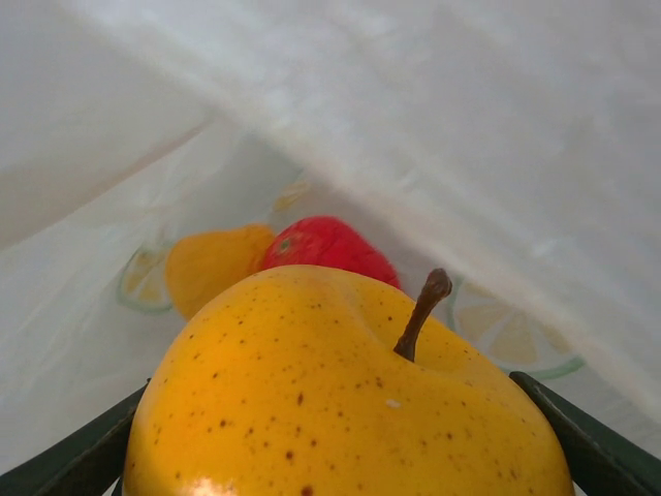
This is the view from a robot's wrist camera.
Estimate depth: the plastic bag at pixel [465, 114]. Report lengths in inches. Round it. Roughly 10 inches from the viewpoint.
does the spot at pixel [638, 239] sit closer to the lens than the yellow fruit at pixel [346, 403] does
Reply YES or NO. NO
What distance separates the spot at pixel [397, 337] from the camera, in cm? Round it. Somewhere near 8 centimeters.
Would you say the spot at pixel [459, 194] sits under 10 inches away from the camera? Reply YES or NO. YES
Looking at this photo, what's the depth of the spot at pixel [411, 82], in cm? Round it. 29 centimeters.
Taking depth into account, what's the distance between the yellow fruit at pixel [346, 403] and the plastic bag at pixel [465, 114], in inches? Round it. My estimate is 9 inches.
